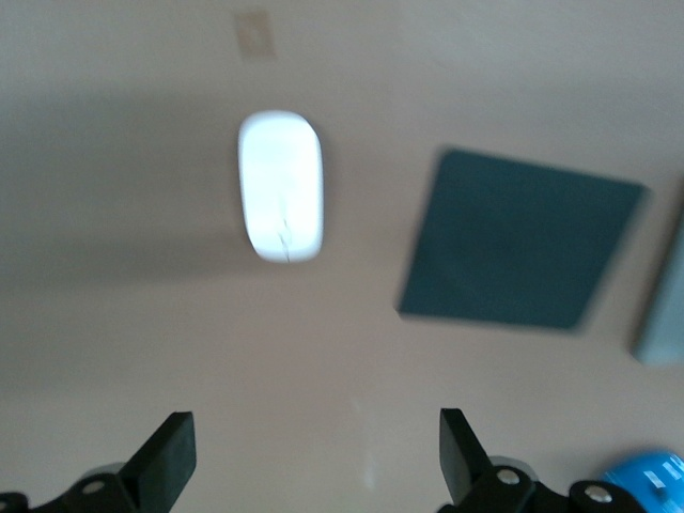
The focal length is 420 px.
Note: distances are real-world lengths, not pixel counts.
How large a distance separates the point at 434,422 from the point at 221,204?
0.331m

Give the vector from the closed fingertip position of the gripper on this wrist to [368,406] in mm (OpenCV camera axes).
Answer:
(35, 94, 278)

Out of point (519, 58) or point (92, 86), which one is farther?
point (519, 58)

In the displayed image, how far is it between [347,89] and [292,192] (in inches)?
3.46

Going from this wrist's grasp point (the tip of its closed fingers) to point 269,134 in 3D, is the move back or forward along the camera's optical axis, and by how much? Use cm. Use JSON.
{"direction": "forward", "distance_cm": 14.1}

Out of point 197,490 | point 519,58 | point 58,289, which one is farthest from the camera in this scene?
point 197,490

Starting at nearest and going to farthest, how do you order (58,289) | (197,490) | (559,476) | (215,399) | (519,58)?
(519,58), (58,289), (215,399), (197,490), (559,476)

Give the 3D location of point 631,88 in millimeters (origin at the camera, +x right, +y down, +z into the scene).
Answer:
(232, -140, 333)

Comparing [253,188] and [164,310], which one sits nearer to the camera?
[253,188]

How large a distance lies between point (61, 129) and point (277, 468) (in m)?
0.392

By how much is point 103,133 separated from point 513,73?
311 millimetres

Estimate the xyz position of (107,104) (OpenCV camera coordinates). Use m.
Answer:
(-0.169, -0.111, 0.291)

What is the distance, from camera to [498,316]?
0.413 metres

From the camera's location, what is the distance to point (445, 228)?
36.5 cm

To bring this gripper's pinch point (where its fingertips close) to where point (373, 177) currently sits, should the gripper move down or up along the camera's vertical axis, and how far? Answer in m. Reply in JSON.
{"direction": "up", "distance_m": 0.130}

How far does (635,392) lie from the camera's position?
0.487m

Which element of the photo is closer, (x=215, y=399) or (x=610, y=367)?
(x=215, y=399)

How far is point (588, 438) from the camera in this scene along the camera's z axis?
0.513 m

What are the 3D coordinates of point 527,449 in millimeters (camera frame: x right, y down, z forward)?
(224, 232, 506)

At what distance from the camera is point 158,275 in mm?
350

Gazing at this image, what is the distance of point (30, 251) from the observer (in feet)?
1.076

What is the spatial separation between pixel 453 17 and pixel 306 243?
0.200 meters

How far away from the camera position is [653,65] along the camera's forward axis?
0.328 m

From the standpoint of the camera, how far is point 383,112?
318 millimetres

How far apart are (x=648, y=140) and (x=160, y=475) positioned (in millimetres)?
426

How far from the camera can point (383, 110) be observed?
0.317 metres

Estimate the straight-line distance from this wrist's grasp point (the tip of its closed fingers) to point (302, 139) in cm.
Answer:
21.2
